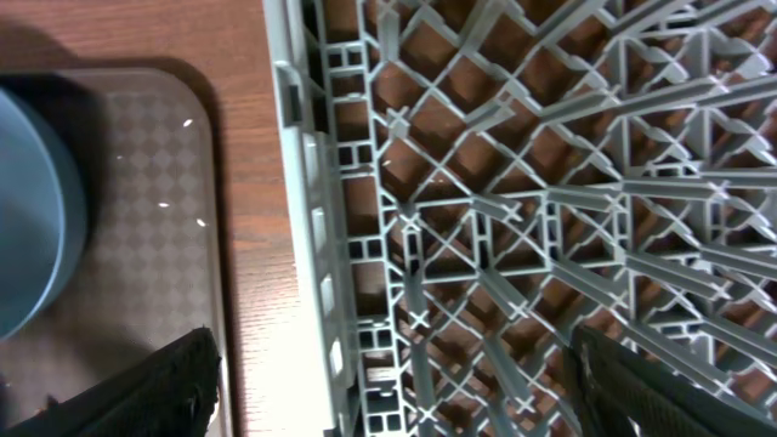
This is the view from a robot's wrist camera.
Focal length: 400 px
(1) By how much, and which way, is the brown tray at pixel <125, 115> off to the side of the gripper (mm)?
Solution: My estimate is 192 mm to the left.
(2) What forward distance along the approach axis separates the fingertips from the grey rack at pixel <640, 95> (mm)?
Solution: Roughly 185 mm ahead of the tips.
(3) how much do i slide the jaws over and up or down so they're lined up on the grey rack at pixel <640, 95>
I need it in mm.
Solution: Translate 160 mm to the right and 39 mm up.
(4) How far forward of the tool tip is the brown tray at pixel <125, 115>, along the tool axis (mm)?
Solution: The brown tray at pixel <125, 115>: 219 mm.
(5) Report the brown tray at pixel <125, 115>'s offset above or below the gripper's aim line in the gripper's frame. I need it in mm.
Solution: The brown tray at pixel <125, 115> is 19 mm up.
